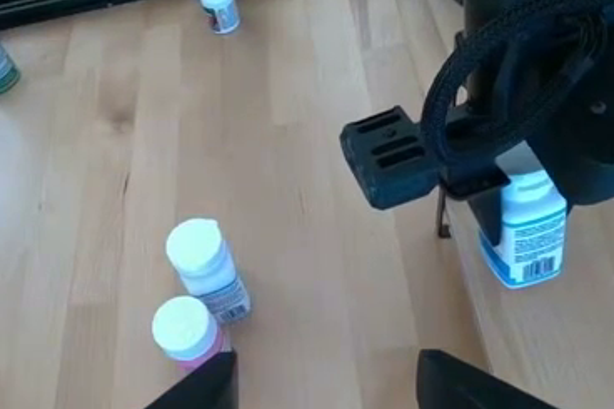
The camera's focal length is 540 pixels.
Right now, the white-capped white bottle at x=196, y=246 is twenty-six centimetres from the gripper tips.
